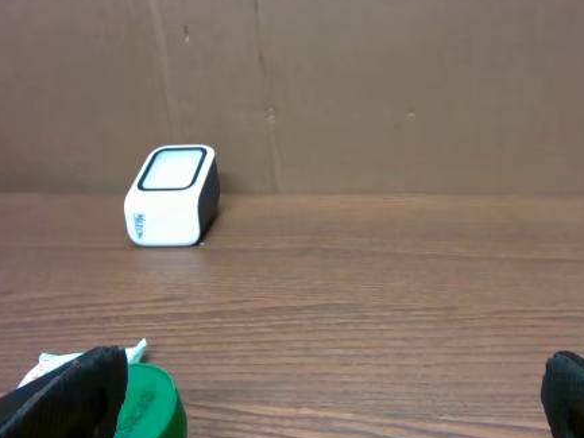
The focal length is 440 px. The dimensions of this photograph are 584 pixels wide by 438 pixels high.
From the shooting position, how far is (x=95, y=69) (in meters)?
0.64

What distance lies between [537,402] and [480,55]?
0.40 m

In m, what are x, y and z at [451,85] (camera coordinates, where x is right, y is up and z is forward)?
(0.203, 0.170, 0.535)

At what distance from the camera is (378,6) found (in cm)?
51.5

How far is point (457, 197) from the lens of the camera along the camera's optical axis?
0.58 m

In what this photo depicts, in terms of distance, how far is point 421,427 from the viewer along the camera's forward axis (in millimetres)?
281

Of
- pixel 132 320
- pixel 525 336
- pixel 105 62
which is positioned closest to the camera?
pixel 525 336

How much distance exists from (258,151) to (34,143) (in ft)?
1.18

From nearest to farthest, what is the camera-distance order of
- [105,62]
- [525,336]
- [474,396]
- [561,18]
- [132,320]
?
1. [474,396]
2. [525,336]
3. [132,320]
4. [561,18]
5. [105,62]

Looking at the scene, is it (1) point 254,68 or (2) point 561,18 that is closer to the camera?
(2) point 561,18

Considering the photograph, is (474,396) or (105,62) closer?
(474,396)

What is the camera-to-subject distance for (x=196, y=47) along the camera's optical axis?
0.59 meters

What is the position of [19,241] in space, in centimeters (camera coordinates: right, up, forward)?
(-34.3, -2.9, 58.9)

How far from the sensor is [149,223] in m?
0.53

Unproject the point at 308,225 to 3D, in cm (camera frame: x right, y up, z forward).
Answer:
(2.2, -0.8, 55.2)

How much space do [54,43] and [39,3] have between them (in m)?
0.05

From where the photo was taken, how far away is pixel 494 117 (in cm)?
53.9

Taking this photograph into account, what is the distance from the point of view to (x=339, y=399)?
311 mm

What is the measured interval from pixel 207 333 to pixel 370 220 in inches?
10.07

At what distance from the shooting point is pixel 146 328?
16.03 inches

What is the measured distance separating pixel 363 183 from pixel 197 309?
1.002 feet

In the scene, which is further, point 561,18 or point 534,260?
point 561,18

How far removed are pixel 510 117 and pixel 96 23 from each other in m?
0.56
